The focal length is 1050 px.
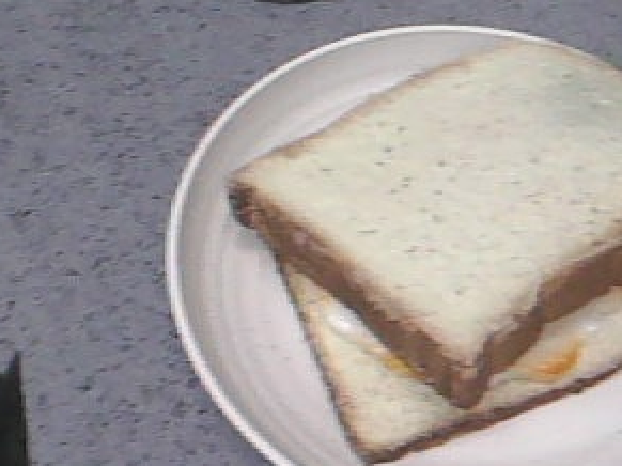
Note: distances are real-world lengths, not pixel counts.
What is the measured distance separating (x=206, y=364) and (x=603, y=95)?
0.530ft

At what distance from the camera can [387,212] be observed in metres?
0.315

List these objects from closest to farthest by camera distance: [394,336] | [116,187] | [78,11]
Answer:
[394,336], [116,187], [78,11]

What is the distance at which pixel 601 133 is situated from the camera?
33.8 centimetres

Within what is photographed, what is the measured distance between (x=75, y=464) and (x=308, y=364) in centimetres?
7.7

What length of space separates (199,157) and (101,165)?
0.051m

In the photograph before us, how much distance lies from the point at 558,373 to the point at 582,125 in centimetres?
8.2

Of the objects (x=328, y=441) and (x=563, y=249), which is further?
(x=328, y=441)

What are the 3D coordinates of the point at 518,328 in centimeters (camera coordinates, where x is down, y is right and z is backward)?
(2.6, 5.7, -28.7)

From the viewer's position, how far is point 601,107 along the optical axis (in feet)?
1.141

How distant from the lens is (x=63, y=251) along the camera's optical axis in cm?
36.6

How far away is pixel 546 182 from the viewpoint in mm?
321

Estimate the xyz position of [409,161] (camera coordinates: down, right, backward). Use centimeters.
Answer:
(-2.3, 3.1, -33.0)

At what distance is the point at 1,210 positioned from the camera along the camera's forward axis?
1.229 feet

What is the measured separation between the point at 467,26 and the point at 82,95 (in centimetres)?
14.9

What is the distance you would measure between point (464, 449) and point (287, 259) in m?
0.082

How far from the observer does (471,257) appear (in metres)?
0.299

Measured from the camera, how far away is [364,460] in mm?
313

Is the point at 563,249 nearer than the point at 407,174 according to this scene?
Yes

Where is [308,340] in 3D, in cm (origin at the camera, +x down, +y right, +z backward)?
(3.4, -0.1, -33.7)

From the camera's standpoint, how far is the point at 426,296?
0.291 m

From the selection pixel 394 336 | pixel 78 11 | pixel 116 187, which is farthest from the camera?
pixel 78 11

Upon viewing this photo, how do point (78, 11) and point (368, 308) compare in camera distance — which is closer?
point (368, 308)
